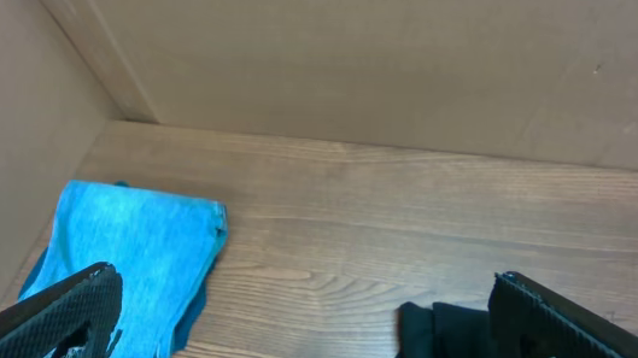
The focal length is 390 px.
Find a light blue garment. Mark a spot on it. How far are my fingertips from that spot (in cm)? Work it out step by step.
Where the fingertips would meet: at (305, 285), depth ≈ 9.5 cm
Light blue garment: at (147, 230), depth ≈ 55.6 cm
Forward = object depth − fingertip depth = 55.6 − 9.5 = 46.1 cm
Right of the fingertips ≈ -22.9 cm
Down from the fingertips ≈ 8.6 cm
Total distance = √(forward² + right² + down²) = √(46.1² + (-22.9)² + 8.6²) = 52.2 cm
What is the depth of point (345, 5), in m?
0.50
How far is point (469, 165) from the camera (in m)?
0.70
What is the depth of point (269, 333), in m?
0.56
